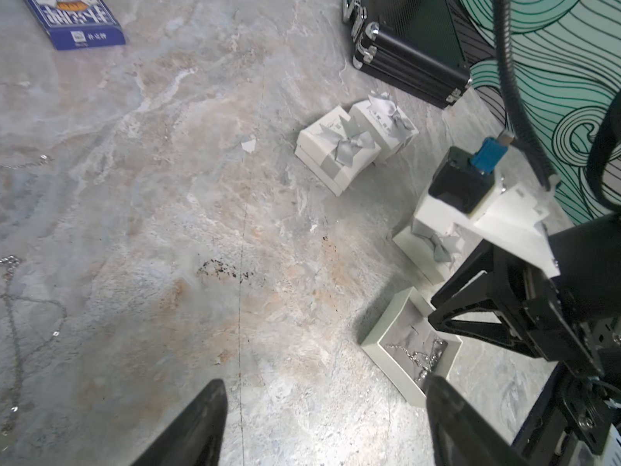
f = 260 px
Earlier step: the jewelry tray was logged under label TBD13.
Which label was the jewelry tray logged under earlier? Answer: The jewelry tray was logged under label TBD13.
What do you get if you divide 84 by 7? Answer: Dividing 84 by 7 gives 12.
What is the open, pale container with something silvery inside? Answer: A small gift box without its lid
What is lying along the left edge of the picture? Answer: It is a thin silvery chain, like a necklace.
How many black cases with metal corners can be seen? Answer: Just one
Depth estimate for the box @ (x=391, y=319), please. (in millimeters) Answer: approximately 245 millimeters
